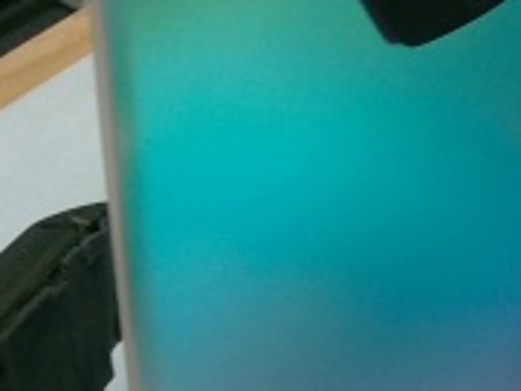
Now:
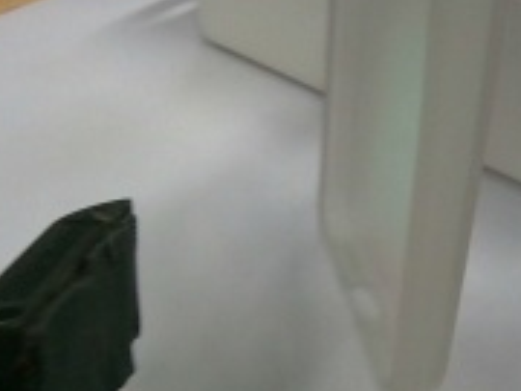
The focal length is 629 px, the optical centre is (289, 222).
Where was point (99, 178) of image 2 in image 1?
hidden
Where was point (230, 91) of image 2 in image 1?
hidden
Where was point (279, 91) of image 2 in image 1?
hidden
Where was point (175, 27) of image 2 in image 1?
hidden
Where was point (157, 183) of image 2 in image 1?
hidden
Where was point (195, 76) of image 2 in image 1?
hidden
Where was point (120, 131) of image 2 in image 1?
hidden
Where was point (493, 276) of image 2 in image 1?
out of view
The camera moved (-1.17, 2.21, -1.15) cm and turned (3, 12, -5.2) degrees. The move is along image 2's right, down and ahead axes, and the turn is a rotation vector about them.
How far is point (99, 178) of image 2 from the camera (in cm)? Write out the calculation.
In image 1: hidden, so can't triangulate
Depth ≈ 29.8 cm
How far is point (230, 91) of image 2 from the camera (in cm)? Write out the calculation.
In image 1: hidden, so can't triangulate
Depth ≈ 35.7 cm
